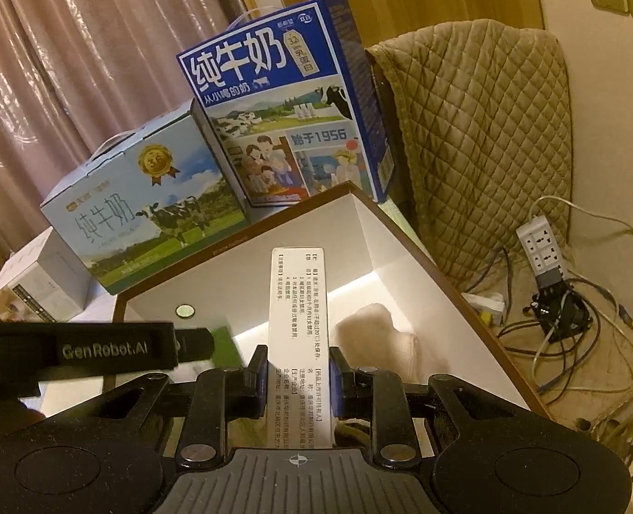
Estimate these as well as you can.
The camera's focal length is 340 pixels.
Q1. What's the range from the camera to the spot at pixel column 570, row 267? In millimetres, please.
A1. About 640 millimetres.

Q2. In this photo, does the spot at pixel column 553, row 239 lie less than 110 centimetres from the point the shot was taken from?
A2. Yes.

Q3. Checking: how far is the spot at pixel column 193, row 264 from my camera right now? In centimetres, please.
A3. About 29.6 centimetres.

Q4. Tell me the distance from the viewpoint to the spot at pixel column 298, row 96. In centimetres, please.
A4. About 38.0 centimetres.

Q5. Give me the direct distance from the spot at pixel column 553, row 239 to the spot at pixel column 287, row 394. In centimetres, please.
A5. About 67.4 centimetres.

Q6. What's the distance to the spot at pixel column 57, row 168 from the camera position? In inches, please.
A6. About 45.9 inches.

